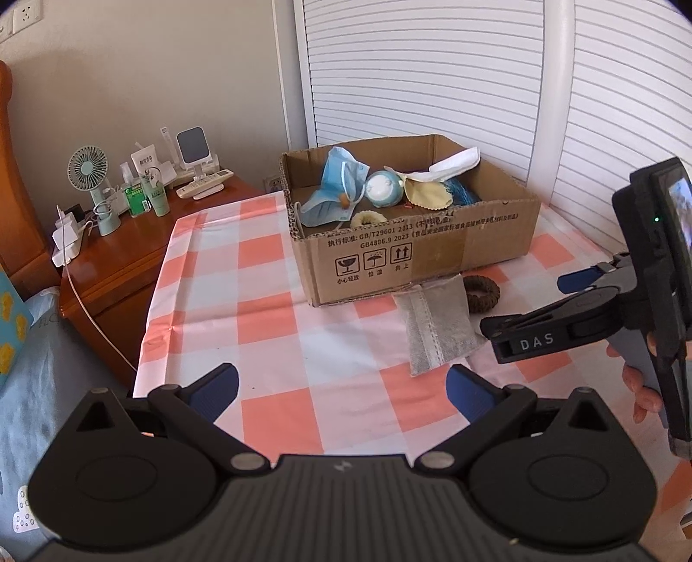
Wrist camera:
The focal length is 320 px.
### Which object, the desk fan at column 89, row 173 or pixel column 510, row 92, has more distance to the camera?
the desk fan at column 89, row 173

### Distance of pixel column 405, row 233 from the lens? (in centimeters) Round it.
26 cm

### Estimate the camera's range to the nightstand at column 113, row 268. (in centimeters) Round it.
47 cm

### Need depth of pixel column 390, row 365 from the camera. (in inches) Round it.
10 in

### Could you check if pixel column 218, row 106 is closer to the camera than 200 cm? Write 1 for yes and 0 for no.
1

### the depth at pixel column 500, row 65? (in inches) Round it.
16 in

